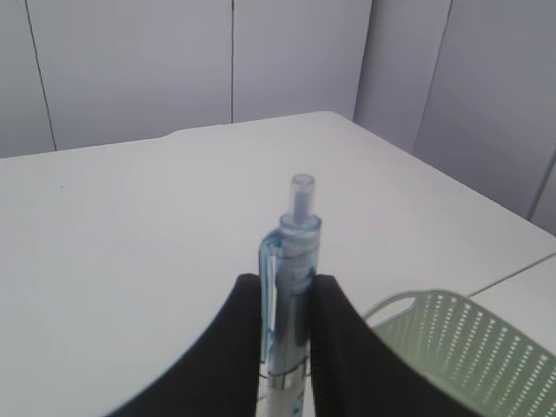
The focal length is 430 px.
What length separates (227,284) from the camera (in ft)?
1.654

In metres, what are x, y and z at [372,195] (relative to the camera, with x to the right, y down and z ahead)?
(0.158, 0.003, 0.731)

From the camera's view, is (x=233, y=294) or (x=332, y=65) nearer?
(x=233, y=294)

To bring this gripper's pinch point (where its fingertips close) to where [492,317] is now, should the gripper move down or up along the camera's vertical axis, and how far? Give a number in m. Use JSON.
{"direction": "down", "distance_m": 0.080}

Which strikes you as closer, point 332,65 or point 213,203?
point 213,203

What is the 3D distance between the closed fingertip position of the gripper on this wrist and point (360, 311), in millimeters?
396

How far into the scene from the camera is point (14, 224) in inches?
22.03

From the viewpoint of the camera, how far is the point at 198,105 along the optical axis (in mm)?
887

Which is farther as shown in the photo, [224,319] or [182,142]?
[182,142]

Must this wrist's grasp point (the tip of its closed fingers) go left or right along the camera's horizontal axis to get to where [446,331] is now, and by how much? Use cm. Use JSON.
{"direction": "right", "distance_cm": 15.9}

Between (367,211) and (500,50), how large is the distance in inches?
15.09

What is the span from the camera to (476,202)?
29.40 inches

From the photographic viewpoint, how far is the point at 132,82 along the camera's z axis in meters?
0.797

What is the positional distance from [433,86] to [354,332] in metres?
0.901

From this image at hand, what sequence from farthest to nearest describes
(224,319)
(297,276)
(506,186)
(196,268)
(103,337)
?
(506,186)
(196,268)
(103,337)
(297,276)
(224,319)

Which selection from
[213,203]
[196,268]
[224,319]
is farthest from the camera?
[213,203]

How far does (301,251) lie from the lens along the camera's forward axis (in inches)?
4.59

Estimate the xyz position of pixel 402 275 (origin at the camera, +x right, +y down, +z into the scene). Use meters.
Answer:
(0.159, 0.106, 0.554)

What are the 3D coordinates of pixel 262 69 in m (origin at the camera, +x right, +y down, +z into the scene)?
(-0.037, -0.267, 0.921)

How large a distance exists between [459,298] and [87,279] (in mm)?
396

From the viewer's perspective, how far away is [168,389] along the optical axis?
2.67 inches

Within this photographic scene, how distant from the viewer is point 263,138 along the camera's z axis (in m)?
0.889

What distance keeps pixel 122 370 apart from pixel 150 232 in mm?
216

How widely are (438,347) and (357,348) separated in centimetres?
39.3

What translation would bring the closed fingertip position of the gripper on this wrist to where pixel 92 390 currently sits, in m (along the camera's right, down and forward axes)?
(-0.163, 0.137, 0.249)

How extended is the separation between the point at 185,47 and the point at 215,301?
532 mm

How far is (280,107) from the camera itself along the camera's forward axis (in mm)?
996
